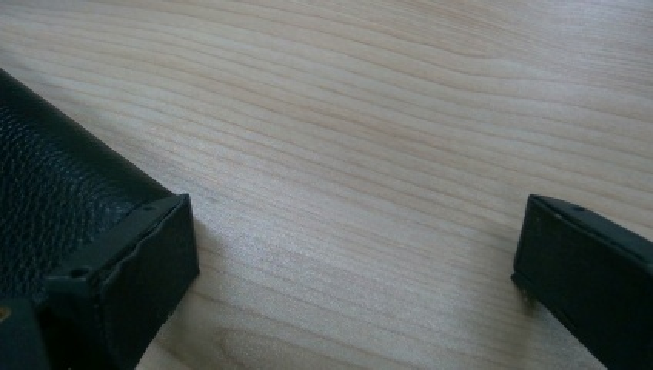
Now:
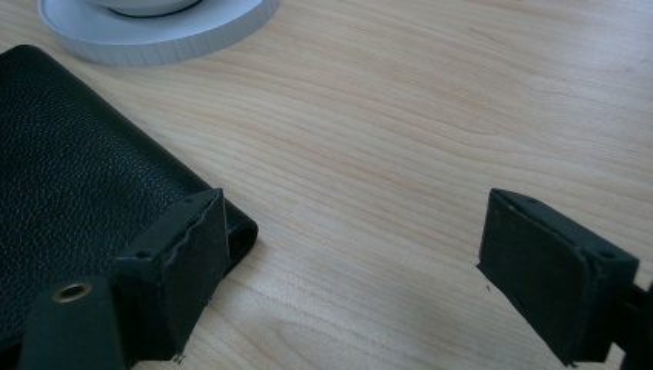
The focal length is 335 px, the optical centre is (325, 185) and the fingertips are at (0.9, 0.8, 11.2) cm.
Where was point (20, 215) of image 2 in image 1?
out of view
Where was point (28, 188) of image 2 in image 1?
out of view
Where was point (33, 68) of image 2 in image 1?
out of view
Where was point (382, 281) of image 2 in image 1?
[360, 262]
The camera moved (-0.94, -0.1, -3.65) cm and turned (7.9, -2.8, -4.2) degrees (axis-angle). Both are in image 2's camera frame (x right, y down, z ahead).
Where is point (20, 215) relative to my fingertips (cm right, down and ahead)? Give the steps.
In image 1: out of view, so can't triangulate
Depth by eye ≈ 12.7 cm
Right of the camera = (x - centre x) × depth / focal length = (20 - 325) × 12.7 / 335 = -11.6 cm
Down from the camera = (y - centre y) × depth / focal length = (215 - 185) × 12.7 / 335 = 1.1 cm
From the fingertips = (right, down, depth) - fingertips = (-11.6, 1.1, 12.7) - (0.9, 0.8, 11.2) = (-12.5, 0.3, 1.5) cm
Between the fingers? no
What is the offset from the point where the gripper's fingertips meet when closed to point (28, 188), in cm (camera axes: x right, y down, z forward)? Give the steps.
In image 1: out of view, so can't triangulate
Depth by eye ≈ 13.3 cm
Right of the camera = (x - centre x) × depth / focal length = (28 - 325) × 13.3 / 335 = -11.8 cm
Down from the camera = (y - centre y) × depth / focal length = (188 - 185) × 13.3 / 335 = 0.1 cm
From the fingertips = (right, down, depth) - fingertips = (-11.8, 0.1, 13.3) - (0.9, 0.8, 11.2) = (-12.7, -0.7, 2.1) cm
Between the fingers? no
